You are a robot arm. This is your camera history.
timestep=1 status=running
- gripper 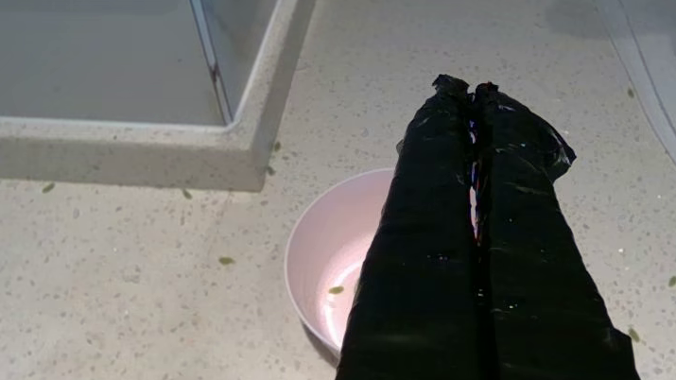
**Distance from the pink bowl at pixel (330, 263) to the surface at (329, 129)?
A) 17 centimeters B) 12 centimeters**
B) 12 centimeters

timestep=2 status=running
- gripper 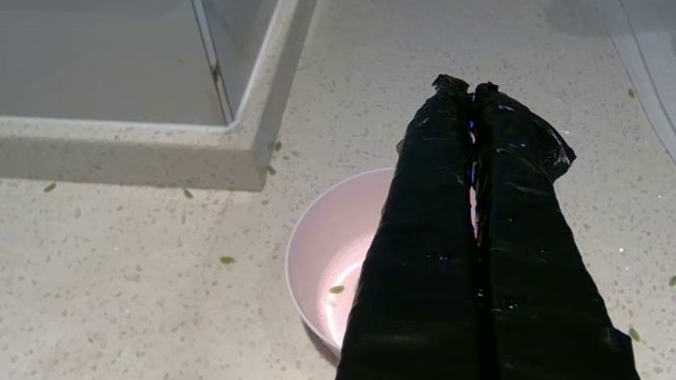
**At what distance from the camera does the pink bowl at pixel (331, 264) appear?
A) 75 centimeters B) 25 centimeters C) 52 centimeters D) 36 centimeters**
D) 36 centimeters

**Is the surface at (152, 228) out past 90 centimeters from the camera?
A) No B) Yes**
A) No

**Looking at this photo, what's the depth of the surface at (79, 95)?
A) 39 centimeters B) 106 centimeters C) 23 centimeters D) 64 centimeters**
A) 39 centimeters

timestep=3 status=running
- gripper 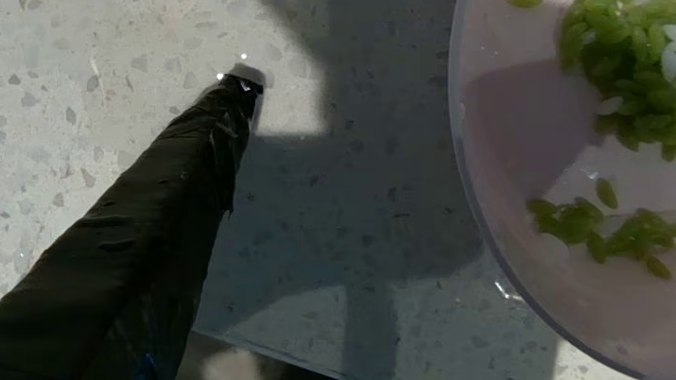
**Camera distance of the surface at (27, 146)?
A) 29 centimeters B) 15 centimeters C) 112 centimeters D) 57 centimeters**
B) 15 centimeters

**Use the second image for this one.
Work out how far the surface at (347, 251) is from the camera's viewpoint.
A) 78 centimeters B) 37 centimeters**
B) 37 centimeters

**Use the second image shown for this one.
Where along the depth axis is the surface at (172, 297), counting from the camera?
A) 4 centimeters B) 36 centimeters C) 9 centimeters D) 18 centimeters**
B) 36 centimeters

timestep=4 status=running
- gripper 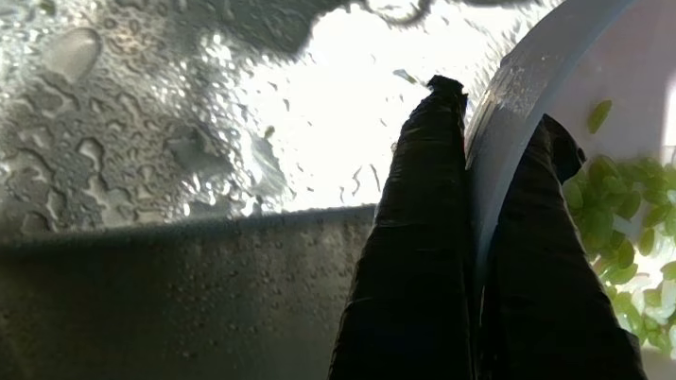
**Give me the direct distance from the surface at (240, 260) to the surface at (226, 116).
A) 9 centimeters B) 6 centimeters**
A) 9 centimeters

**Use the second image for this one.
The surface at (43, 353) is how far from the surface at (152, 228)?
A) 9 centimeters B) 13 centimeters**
A) 9 centimeters

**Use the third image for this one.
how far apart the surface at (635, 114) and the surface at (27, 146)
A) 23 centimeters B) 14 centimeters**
B) 14 centimeters

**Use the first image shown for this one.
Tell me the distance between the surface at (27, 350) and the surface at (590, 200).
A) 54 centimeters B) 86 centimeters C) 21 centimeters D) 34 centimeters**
D) 34 centimeters

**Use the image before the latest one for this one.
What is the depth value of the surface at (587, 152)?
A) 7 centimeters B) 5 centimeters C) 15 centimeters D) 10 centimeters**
C) 15 centimeters

